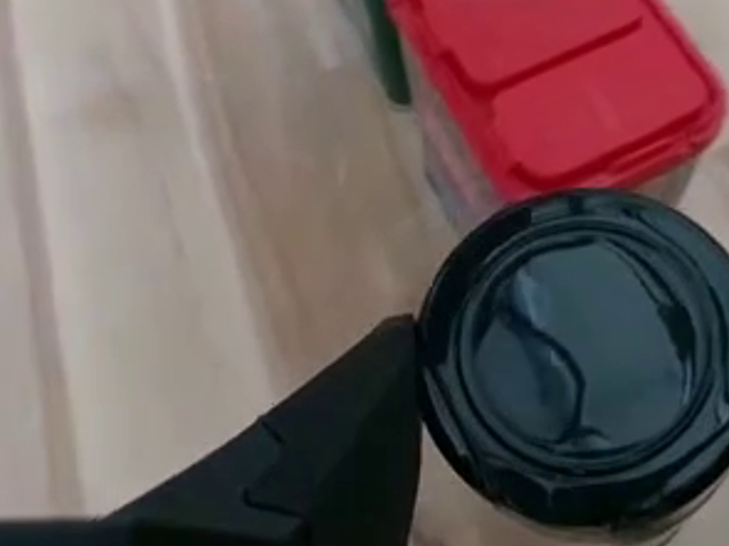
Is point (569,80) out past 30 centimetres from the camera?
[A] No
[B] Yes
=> [A] No
